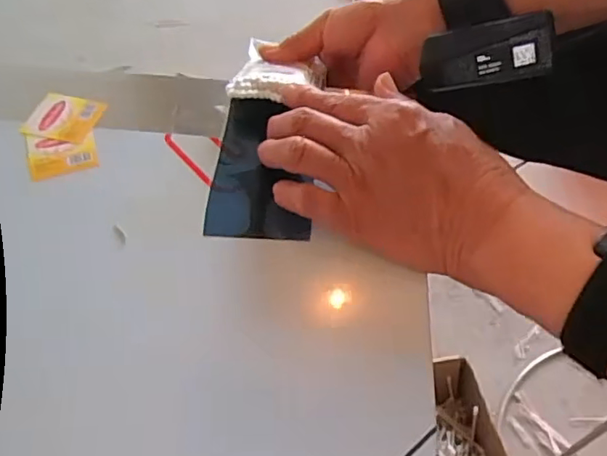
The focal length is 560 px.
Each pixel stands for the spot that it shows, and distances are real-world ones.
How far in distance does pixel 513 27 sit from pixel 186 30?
103.3 centimetres

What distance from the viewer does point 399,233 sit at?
29.6cm

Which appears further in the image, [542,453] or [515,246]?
[542,453]

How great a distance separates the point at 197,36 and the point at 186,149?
958 millimetres

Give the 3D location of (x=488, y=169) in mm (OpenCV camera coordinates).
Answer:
(93, -29, 280)

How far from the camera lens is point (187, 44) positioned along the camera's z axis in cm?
121.3

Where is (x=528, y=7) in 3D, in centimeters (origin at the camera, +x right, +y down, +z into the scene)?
(12.8, -12.6, 31.9)

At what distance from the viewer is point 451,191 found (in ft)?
0.894

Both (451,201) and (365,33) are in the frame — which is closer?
(451,201)

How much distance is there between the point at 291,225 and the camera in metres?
0.310

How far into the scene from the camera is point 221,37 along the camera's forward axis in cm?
122.9

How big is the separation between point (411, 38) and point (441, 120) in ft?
0.303

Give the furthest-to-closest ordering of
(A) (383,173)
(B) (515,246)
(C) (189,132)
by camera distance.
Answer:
1. (C) (189,132)
2. (A) (383,173)
3. (B) (515,246)

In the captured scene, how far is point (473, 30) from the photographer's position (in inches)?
12.40

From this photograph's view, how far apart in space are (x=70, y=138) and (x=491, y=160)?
252 mm

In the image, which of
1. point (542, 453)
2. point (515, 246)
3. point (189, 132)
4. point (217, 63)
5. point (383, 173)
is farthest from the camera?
point (217, 63)

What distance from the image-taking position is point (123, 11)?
1.211 metres

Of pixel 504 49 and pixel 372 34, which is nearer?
pixel 504 49

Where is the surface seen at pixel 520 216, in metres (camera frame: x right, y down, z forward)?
(0.102, -0.006, 0.264)

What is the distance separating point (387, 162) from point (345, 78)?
14.3cm

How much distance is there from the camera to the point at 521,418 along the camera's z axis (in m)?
0.706

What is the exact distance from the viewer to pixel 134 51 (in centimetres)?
116.5
